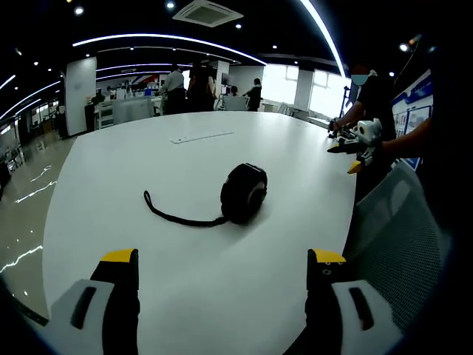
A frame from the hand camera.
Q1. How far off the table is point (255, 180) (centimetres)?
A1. 7.5

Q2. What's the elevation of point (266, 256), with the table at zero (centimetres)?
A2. 0.0

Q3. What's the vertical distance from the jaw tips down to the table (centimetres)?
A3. 8.2

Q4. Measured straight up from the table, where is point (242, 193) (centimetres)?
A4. 5.9

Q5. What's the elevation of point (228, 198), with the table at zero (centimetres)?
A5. 4.3

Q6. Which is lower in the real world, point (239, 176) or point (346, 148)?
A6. point (239, 176)

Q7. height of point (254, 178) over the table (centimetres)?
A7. 7.7

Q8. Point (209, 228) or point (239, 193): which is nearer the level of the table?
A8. point (209, 228)

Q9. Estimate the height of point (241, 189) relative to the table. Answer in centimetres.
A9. 6.3

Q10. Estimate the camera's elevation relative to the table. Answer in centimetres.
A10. 19.3

